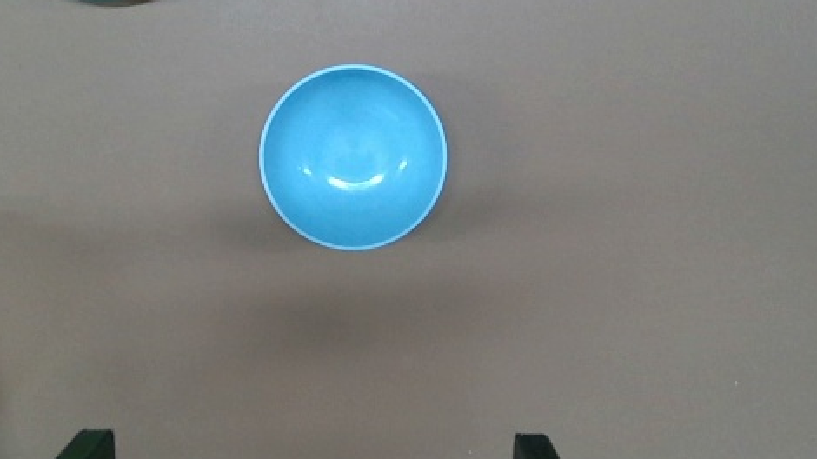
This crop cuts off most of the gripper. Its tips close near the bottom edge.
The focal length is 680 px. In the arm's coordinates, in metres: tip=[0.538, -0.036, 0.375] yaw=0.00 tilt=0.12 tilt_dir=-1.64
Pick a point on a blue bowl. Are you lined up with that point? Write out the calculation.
Blue bowl: pixel (352, 150)
Where the gripper would land: (350, 173)
Offset right in the picture ≈ 0.002 m
Offset up in the picture ≈ 0.018 m
Picture right, in the arm's axes = (cos(yaw), sin(yaw)) = (cos(0.00), sin(0.00)) = (1.000, 0.000)
Picture up, in the arm's axes = (-sin(yaw), cos(yaw)) = (0.000, 1.000)
Move = offset right × picture right + offset up × picture up = 0.002 × (1.000, 0.000) + 0.018 × (0.000, 1.000) = (0.002, 0.018) m
Goal = tip + move = (0.538, -0.036) + (0.002, 0.018) = (0.540, -0.018) m
Distance to move = √(0.002² + 0.018²) = 0.018 m
Lined up (within 0.02 m)? 0.018 < 0.02, so yes
